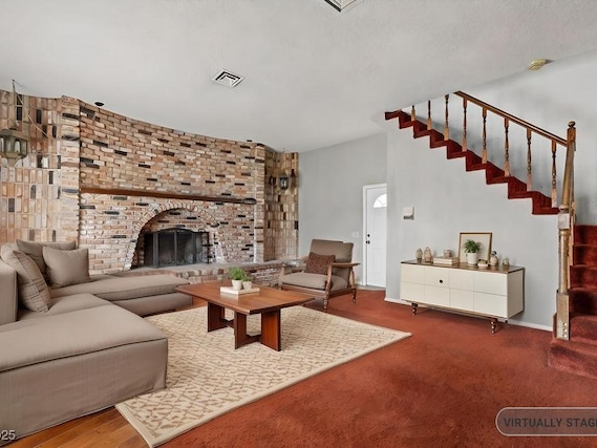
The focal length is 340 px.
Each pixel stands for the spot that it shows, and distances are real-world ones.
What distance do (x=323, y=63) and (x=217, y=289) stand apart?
8.53ft

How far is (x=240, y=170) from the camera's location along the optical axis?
672cm

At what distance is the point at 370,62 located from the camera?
3.45 m

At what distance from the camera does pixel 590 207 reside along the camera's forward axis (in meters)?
3.82

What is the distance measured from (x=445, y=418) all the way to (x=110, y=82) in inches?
180

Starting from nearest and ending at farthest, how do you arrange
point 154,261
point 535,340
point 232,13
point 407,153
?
point 232,13 → point 535,340 → point 407,153 → point 154,261

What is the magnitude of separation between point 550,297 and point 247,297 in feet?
10.6

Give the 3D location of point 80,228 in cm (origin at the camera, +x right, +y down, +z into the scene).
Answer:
(-312, 6, 474)

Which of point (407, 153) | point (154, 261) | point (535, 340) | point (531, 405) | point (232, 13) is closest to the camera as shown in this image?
point (531, 405)

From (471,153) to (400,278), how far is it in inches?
75.0

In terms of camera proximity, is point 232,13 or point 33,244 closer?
point 232,13

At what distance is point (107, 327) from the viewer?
2.18m

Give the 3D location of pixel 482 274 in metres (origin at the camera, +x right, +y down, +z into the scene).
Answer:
(1.98, 0.54, 3.66)

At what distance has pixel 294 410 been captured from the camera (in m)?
2.03

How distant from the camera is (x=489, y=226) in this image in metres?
4.10

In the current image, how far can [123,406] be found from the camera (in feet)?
6.56

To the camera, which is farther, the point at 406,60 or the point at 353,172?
the point at 353,172

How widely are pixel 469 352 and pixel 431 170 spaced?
8.09 ft

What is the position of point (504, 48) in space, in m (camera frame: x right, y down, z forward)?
(1.94, -1.65, 3.21)

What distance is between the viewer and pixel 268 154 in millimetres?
7269

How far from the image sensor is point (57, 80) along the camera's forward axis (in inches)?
153

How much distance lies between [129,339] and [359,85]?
353cm

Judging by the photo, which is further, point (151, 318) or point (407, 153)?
point (407, 153)
